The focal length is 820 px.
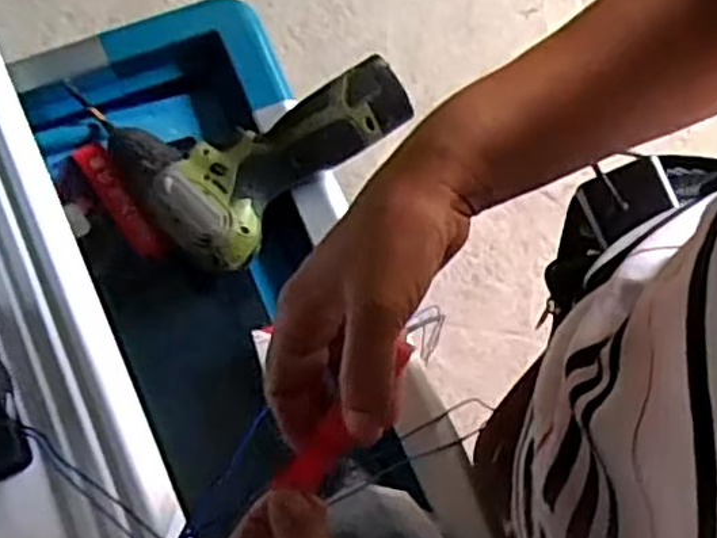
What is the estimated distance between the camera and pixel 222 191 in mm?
576

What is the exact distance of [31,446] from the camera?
518 millimetres

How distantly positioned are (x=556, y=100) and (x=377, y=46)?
1.343 m

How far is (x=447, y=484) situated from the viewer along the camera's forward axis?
0.521 meters

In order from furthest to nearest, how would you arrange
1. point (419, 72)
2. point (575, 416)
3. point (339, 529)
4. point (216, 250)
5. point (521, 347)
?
point (419, 72) → point (521, 347) → point (216, 250) → point (339, 529) → point (575, 416)

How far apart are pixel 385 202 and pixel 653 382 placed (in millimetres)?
129

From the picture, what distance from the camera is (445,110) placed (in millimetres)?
356

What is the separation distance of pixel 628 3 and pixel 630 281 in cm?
14.0

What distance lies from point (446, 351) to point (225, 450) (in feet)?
2.865

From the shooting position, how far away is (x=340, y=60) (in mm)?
1606

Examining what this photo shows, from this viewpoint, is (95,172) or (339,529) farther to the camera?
(95,172)

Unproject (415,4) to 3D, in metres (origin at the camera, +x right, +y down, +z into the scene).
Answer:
(0.119, -0.543, 1.688)

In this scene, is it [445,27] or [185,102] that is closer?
[185,102]

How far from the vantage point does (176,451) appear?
559 mm

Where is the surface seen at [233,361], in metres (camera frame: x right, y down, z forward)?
(-0.086, 0.065, 0.583)

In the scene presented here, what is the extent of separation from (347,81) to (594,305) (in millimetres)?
253

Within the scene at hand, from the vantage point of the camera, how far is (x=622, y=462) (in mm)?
320

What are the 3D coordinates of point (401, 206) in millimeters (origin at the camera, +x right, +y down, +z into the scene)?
(18, -26, 337)

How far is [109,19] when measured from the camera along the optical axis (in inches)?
65.16

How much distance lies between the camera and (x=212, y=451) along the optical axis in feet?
1.834

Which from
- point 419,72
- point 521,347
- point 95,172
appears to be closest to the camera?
point 95,172

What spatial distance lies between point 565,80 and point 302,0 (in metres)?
1.412

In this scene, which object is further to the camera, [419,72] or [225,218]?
[419,72]
